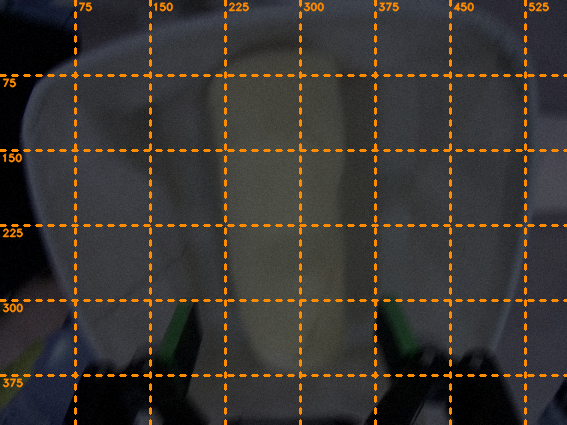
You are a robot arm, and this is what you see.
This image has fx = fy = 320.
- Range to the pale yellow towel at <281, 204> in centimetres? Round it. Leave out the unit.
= 16
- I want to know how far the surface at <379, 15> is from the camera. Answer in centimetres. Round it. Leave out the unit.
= 9
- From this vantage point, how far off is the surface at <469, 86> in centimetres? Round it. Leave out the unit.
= 13
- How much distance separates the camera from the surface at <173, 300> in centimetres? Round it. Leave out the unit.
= 23
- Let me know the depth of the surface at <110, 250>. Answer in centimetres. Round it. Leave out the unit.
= 17
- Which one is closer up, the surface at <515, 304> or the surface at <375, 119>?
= surface at <375, 119>
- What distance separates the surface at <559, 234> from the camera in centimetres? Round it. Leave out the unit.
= 24
